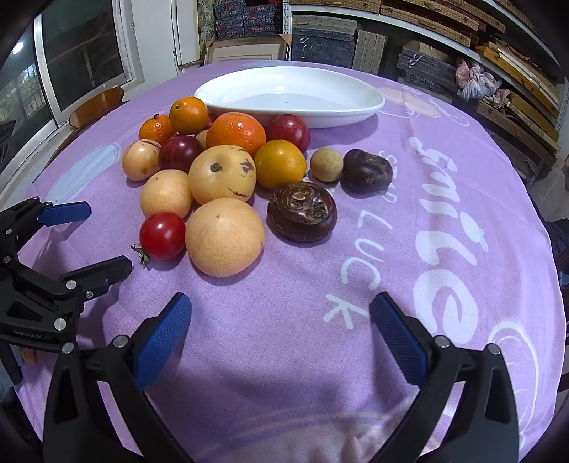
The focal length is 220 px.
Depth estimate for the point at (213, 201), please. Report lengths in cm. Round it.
In camera coordinates, the point at (213, 201) has a depth of 12 cm.

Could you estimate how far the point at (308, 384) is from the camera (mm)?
The point at (308, 384) sits 89 mm from the camera.

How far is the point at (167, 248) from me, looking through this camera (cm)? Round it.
The range from the camera to the point at (167, 248) is 11 cm.

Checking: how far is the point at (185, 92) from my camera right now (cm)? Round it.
In this image, the depth of the point at (185, 92) is roughly 36 cm.

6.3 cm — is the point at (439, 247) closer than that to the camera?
no

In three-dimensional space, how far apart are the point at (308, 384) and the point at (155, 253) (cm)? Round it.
A straight line from the point at (308, 384) to the point at (155, 253) would be 11 cm long.

